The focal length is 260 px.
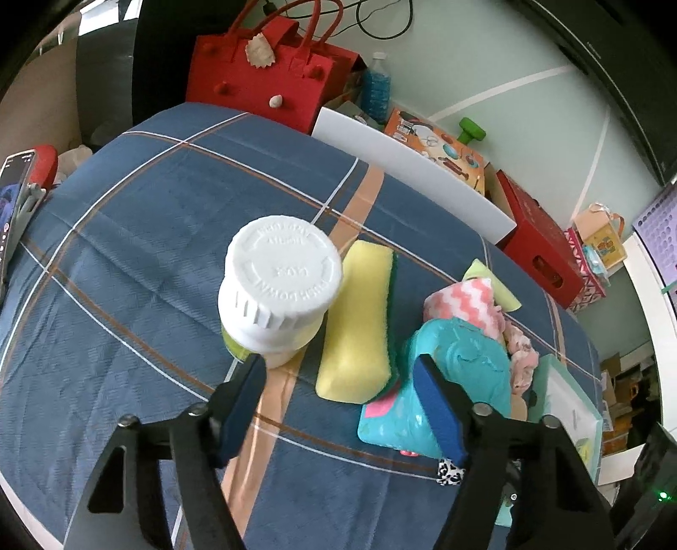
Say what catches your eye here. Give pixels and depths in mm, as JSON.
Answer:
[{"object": "yellow sponge", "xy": [356, 325], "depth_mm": 136}, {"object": "white-capped bottle", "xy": [278, 287], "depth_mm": 98}, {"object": "teal box", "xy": [456, 372], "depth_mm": 121}]

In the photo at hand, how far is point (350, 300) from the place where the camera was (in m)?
0.145

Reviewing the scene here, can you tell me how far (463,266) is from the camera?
1.022 feet

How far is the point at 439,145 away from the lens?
44.1cm

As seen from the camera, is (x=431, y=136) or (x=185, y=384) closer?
(x=185, y=384)

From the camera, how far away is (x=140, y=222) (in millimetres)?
178

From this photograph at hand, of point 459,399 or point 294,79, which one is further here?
point 294,79

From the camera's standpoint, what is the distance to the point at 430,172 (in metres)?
0.376

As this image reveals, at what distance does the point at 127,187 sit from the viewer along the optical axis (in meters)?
0.185

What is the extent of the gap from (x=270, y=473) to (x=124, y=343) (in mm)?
136

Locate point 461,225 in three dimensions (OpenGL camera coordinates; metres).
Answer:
(0.197, 0.104, -0.371)

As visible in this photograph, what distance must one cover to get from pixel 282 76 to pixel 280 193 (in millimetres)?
266

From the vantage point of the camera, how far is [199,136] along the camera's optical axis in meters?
0.257

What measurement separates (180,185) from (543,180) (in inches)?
33.97

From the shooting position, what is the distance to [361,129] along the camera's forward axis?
35.7 cm

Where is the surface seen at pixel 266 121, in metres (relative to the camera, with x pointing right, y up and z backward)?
(-0.109, 0.263, -0.329)

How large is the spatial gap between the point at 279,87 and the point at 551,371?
60.0cm

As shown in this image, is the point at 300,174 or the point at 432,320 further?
the point at 300,174
